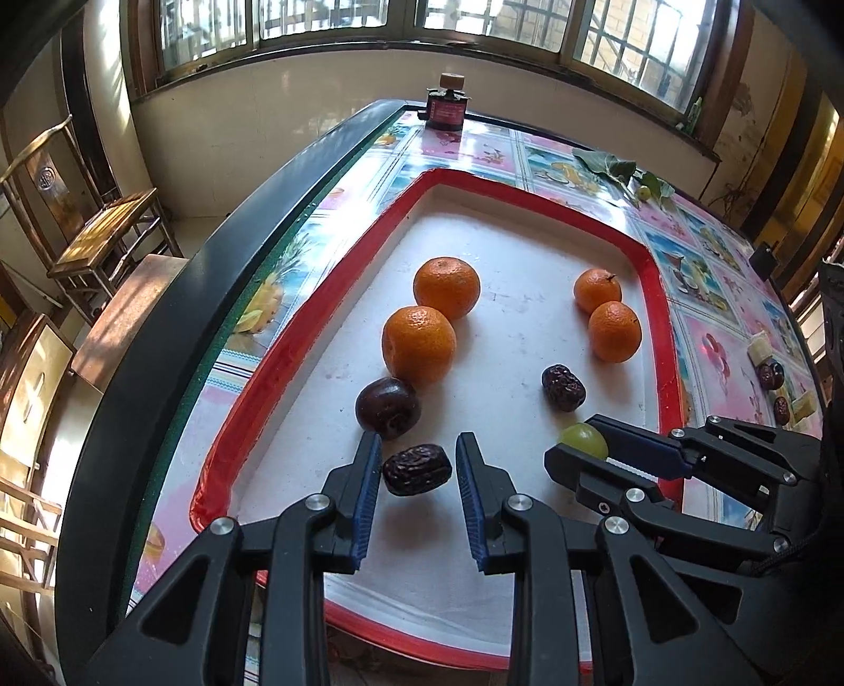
What is the Euclidean distance between the dark date at pixel <417, 470> and the tangerine at pixel <417, 336>? Answer in a sentence. Answer: The estimated distance from the tangerine at pixel <417, 336> to the dark date at pixel <417, 470> is 53mm.
